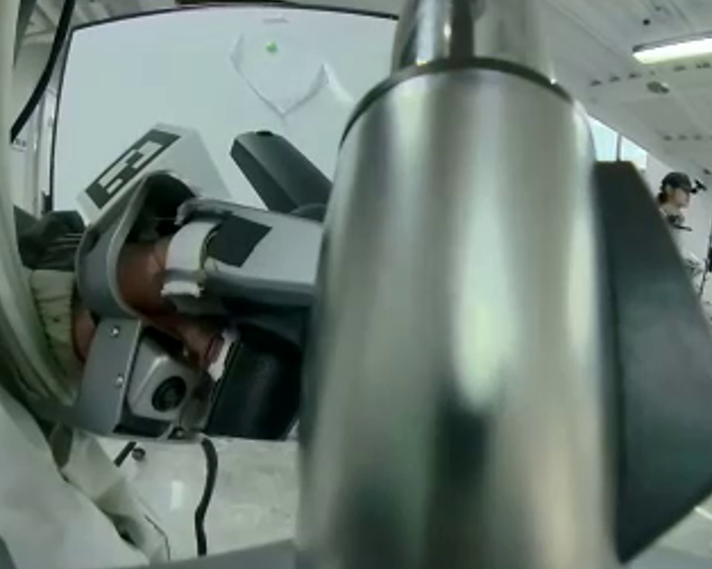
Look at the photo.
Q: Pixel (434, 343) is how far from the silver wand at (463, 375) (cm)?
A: about 1.2 centimeters
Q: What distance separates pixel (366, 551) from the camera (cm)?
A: about 8.7 centimeters
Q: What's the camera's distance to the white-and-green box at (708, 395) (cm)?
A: not in view
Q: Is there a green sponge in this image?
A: no
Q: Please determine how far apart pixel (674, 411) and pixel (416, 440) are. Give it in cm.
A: about 8.2 centimeters
